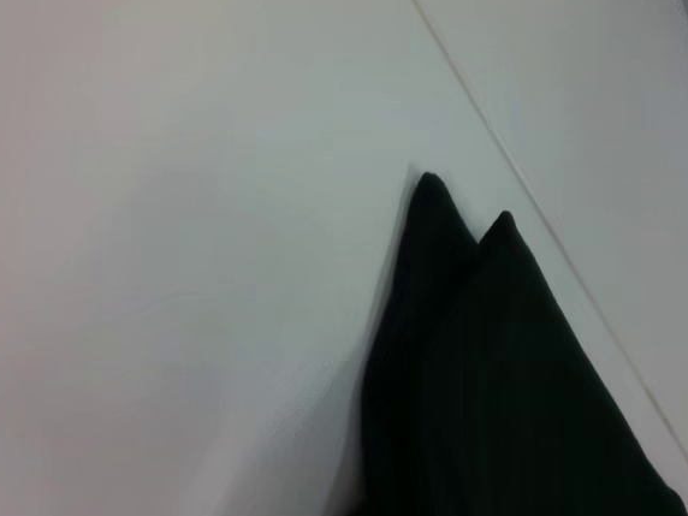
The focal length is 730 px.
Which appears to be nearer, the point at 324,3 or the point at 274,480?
the point at 274,480

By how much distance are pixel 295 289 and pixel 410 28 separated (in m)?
0.143

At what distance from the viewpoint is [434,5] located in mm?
321

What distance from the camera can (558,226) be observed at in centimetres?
38.6

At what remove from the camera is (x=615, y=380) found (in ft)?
1.341

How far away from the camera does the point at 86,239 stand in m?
0.160

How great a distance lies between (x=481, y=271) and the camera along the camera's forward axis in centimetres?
27.6

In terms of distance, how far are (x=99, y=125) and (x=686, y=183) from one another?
602 millimetres

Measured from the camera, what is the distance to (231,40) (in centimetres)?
21.3

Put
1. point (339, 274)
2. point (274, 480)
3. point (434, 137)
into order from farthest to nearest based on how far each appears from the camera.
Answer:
point (434, 137)
point (339, 274)
point (274, 480)

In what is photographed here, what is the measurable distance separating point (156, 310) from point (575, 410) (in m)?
0.209

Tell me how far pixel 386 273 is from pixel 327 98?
0.062m

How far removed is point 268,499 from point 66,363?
0.216 ft

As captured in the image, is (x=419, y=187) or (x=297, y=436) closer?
(x=297, y=436)

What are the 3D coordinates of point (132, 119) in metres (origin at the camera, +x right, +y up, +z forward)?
(-0.051, 0.034, 0.178)

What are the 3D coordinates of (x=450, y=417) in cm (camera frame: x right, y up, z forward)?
(3.4, -5.2, 23.8)

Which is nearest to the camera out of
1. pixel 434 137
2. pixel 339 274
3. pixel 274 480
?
pixel 274 480

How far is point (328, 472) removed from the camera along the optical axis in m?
0.206

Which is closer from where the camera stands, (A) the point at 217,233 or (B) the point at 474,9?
(A) the point at 217,233

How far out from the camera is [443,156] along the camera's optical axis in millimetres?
302

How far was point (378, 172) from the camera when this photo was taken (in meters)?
0.260

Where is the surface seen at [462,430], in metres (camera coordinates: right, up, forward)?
(0.039, -0.056, 0.241)

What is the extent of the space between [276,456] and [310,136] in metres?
0.100
